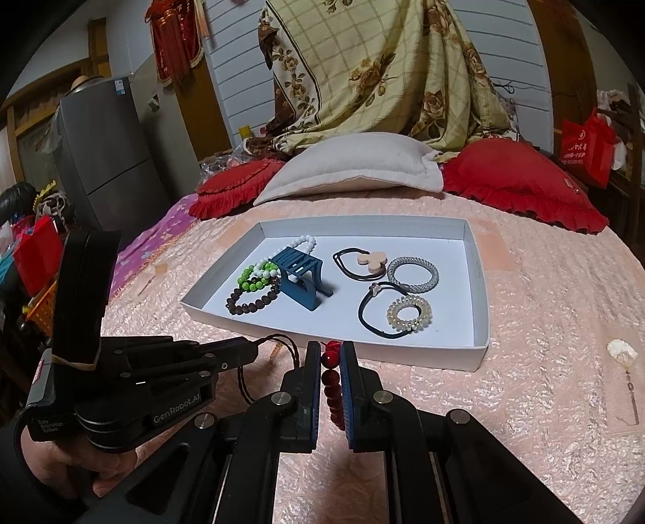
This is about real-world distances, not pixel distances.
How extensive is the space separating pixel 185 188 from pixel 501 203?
1.965 m

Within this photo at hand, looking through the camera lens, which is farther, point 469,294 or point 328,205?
point 328,205

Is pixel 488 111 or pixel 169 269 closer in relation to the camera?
pixel 169 269

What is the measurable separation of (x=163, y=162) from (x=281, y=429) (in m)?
2.119

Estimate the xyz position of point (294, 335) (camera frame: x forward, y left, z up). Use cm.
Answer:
(21.3, 2.7, -4.3)

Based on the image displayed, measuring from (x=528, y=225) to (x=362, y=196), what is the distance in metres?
0.331

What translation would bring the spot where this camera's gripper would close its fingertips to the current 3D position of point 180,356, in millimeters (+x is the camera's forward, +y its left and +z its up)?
(31, 109, -16)

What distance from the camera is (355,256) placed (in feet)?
1.059

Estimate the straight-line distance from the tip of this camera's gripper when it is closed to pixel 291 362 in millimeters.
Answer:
102

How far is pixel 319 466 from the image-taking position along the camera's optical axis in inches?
5.56

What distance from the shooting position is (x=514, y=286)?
0.716ft

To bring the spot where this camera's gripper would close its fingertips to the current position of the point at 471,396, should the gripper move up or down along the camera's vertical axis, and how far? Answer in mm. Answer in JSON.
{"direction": "down", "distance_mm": 47}

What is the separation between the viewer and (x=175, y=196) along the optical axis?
163.3 centimetres

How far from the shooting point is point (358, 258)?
308 mm

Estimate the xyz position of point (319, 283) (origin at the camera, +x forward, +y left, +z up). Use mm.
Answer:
(257, 5, 3)

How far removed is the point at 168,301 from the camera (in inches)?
13.78

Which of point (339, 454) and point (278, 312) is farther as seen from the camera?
point (278, 312)

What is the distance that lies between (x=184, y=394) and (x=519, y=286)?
1.039 feet

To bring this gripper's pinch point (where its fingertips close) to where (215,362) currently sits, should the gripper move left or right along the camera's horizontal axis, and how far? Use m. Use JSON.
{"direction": "left", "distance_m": 0.075}

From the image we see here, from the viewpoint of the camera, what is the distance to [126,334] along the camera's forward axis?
0.306 m

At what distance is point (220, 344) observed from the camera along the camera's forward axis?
0.178 m

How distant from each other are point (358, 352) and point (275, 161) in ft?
2.244

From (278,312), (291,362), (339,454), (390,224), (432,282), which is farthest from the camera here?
(390,224)

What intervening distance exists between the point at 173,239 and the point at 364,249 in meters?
0.555

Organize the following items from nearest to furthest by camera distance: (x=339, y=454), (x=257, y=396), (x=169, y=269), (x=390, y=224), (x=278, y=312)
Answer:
(x=339, y=454)
(x=257, y=396)
(x=278, y=312)
(x=390, y=224)
(x=169, y=269)

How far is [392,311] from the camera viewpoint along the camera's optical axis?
0.757 feet

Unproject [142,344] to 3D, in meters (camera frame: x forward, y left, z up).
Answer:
(0.151, 0.140, -0.044)
